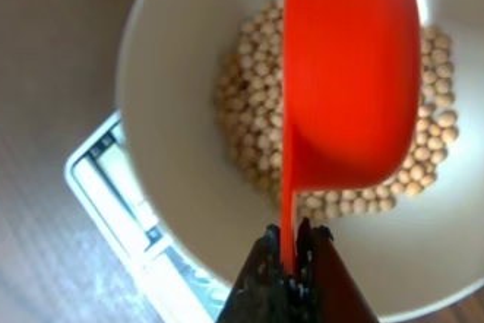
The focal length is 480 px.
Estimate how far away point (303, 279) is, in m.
0.078
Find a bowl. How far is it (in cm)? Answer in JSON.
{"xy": [421, 252], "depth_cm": 18.9}
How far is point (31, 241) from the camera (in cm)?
29.8
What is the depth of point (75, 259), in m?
0.292
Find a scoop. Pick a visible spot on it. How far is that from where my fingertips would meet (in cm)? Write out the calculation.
Where the fingertips would meet: pixel (278, 278), depth ≈ 9.5 cm
Scoop: pixel (350, 2), depth ≈ 9.6 cm
Ahead = object depth - fingertip depth = 9.6 - 9.5 = 0.1 cm
Right of the fingertips ≈ 1.4 cm
Down from the fingertips ≈ -5.5 cm
Distance = √(ahead² + right² + down²) = √(0.1² + 1.4² + (-5.5)²) = 5.7 cm
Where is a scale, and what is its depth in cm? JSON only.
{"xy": [187, 295], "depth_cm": 26.1}
